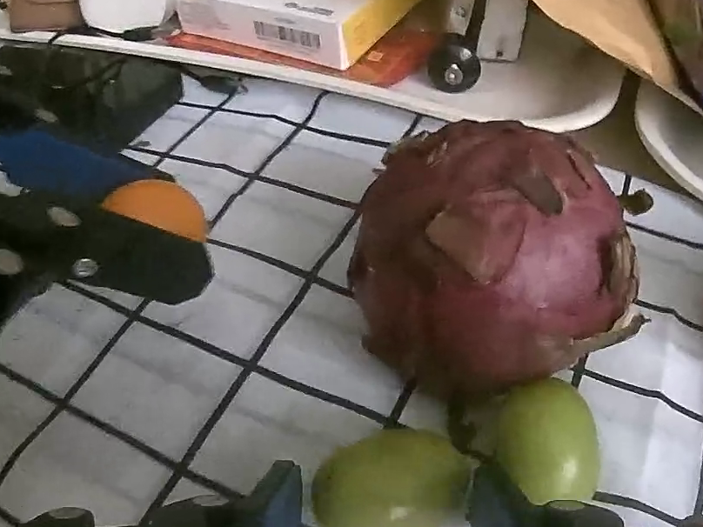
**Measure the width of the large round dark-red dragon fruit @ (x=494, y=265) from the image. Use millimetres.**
72 millimetres

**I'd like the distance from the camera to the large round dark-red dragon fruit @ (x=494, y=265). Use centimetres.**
14.3 centimetres

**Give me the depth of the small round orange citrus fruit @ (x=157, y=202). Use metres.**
0.161 metres

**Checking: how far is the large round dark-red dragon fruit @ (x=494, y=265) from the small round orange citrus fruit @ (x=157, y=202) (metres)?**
0.088 metres

